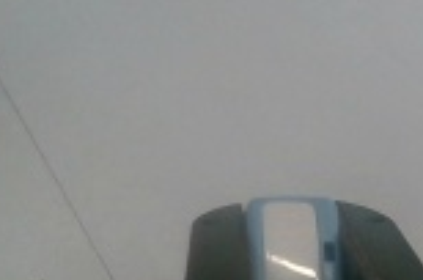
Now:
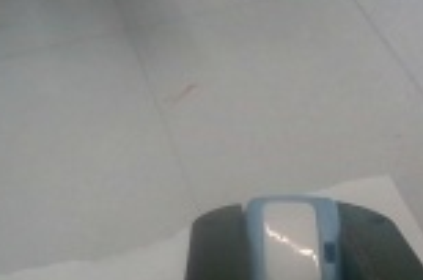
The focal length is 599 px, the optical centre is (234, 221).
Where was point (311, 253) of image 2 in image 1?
moved
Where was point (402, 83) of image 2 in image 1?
[57, 210]
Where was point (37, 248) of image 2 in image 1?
out of view
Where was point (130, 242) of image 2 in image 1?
out of view
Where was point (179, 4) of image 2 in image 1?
out of view
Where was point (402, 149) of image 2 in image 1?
out of view
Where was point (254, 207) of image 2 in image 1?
moved
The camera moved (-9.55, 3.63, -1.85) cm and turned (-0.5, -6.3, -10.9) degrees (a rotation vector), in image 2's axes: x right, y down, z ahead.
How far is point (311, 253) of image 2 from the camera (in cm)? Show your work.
Same point in image 1: it moved, so can't triangulate
Depth ≈ 9.0 cm
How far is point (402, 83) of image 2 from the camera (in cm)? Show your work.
Same point in image 1: (57, 210)
Lens distortion: small
With the camera's turn undone = (57, 210) rotated by (0.5, 6.3, 10.9) degrees = (132, 179)
Shift in x = 132 - 402 = -270 px
Pixels from centre = 132 - 234 = -102 px
Depth = (focal length × move right - pixels from centre × move ahead) / shift = (599 × (-9.55) - (-102) × (-1.85)) / (-270) = (-5720.45 - 188.7) / (-270) = -5909.15 / (-270) = 21.9 cm
